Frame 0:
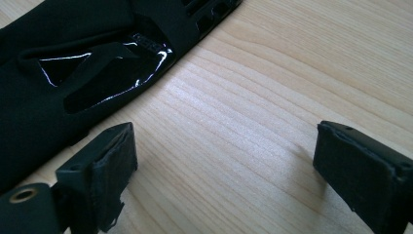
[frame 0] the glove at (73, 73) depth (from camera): 126 millimetres
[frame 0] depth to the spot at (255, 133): 117 millimetres
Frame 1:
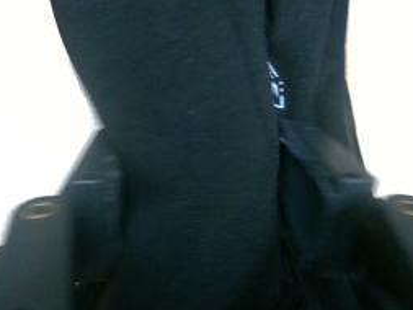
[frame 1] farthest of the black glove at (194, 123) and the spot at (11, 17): The spot at (11, 17)
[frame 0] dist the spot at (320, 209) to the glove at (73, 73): 154 millimetres
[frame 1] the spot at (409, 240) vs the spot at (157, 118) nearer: The spot at (409, 240)
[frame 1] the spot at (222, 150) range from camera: 110 millimetres
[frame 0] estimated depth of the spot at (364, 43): 144 millimetres
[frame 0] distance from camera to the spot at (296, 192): 105 millimetres
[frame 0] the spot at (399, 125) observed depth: 118 millimetres
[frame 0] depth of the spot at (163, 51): 134 millimetres
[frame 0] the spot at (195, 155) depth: 110 millimetres
